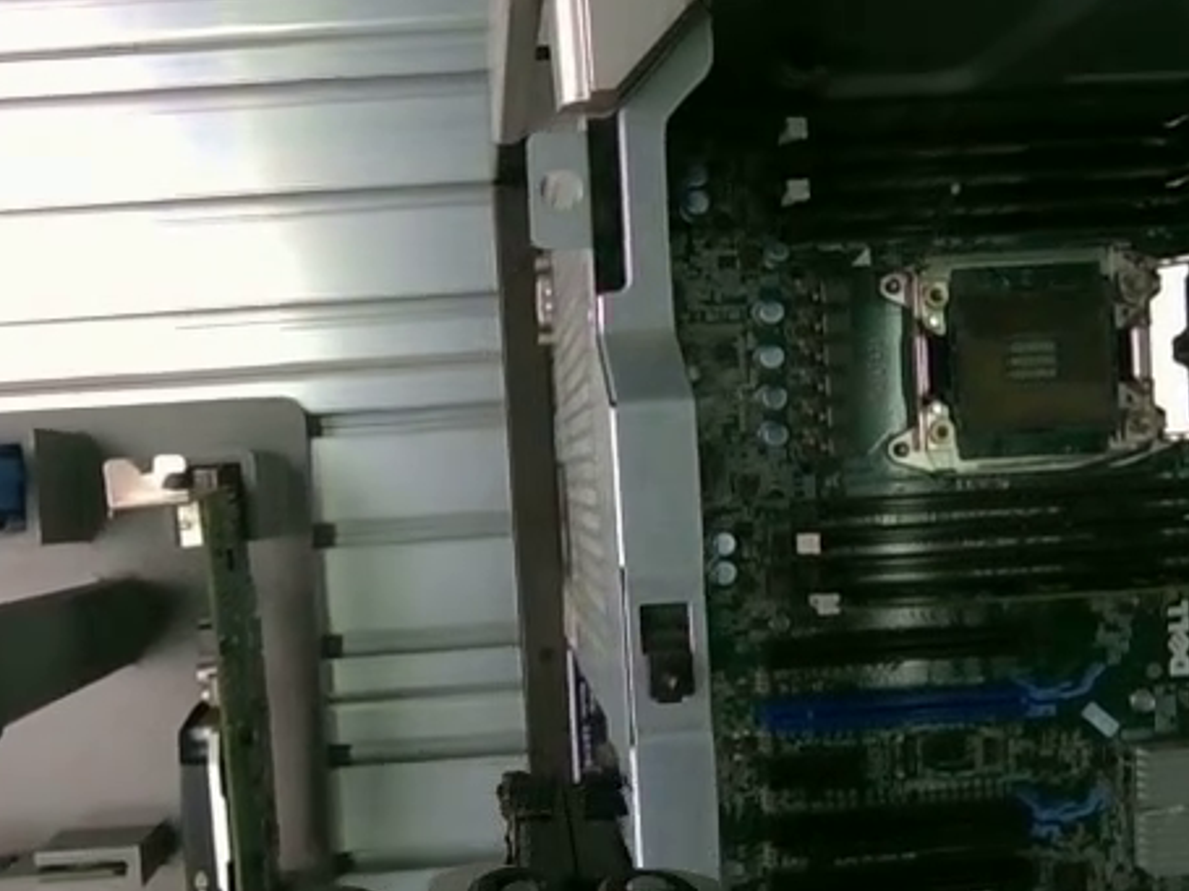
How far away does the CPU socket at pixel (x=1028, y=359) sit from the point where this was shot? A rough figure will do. 35 centimeters
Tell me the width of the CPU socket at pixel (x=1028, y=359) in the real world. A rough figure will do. 8 centimeters
